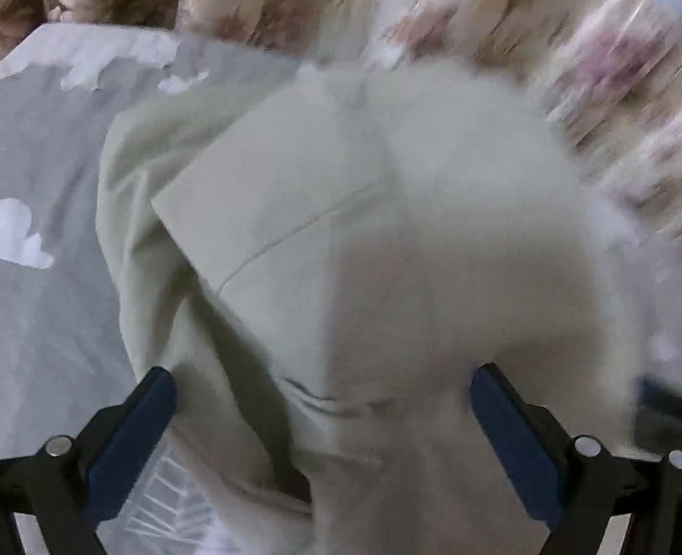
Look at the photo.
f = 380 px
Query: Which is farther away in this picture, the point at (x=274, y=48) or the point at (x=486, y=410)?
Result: the point at (x=274, y=48)
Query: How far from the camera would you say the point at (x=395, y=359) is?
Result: 10.9 centimeters
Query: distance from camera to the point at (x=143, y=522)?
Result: 11.4 centimeters
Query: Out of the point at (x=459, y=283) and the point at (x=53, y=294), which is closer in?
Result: the point at (x=459, y=283)
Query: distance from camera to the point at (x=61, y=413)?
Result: 11.9 centimeters
